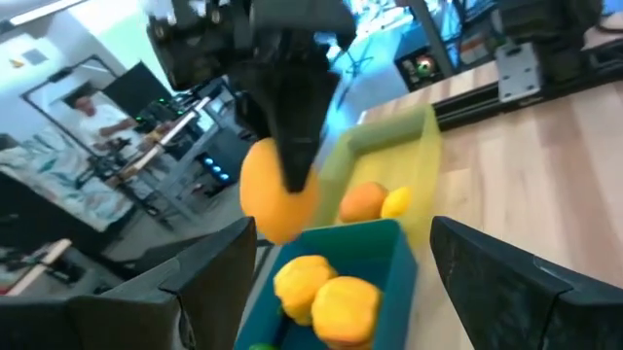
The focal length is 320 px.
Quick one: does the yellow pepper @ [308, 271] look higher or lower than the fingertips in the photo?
The yellow pepper @ [308, 271] is lower in the photo.
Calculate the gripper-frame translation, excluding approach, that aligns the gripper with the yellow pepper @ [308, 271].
1.9 centimeters left and 18.5 centimeters down in the gripper's frame.
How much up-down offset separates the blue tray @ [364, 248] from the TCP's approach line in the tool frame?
17.9 centimeters down in the wrist view.
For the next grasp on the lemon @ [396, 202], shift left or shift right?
right
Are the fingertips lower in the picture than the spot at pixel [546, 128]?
Yes.
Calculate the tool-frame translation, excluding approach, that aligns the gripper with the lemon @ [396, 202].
The sideways and vertical offset from the gripper's axis to the lemon @ [396, 202] is 9.8 centimeters right and 11.9 centimeters down.
